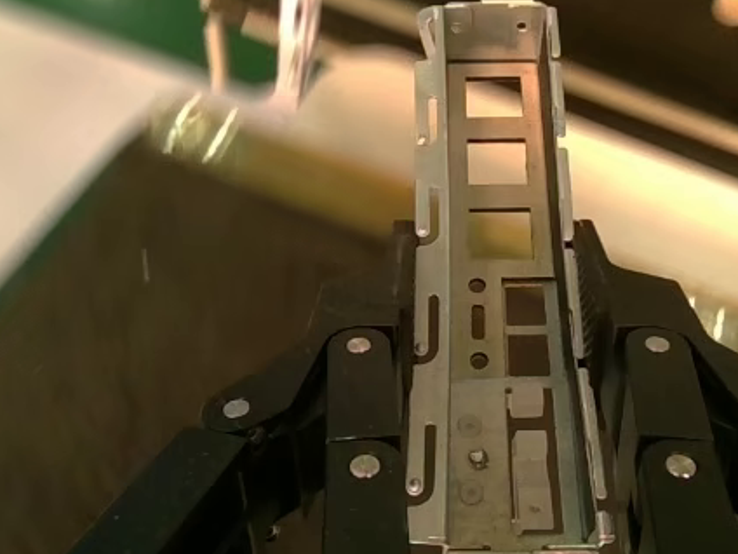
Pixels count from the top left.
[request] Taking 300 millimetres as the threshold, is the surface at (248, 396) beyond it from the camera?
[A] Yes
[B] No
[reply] B
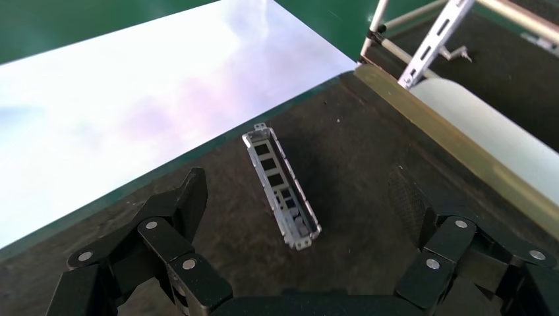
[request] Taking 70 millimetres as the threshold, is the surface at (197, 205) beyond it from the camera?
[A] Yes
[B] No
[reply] A
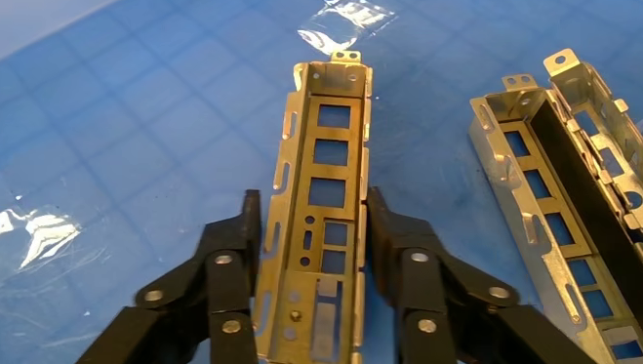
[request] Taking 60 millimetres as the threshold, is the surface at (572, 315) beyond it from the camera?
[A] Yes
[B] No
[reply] A
